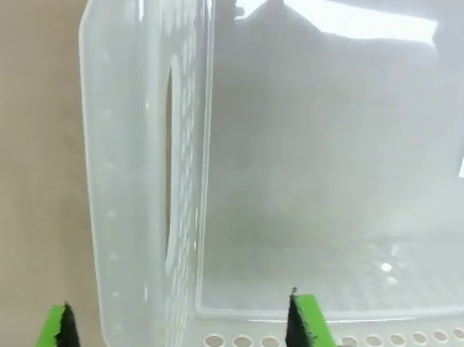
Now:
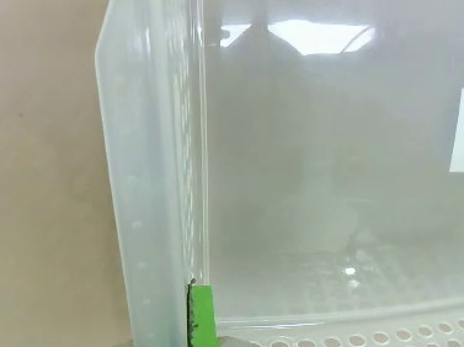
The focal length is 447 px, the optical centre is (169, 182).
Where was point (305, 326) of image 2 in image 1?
out of view
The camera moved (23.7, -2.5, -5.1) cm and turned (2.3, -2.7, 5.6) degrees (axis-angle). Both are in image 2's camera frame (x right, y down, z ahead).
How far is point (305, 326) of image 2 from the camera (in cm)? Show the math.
In image 1: out of view, so can't triangulate
Depth by eye: about 19.4 cm
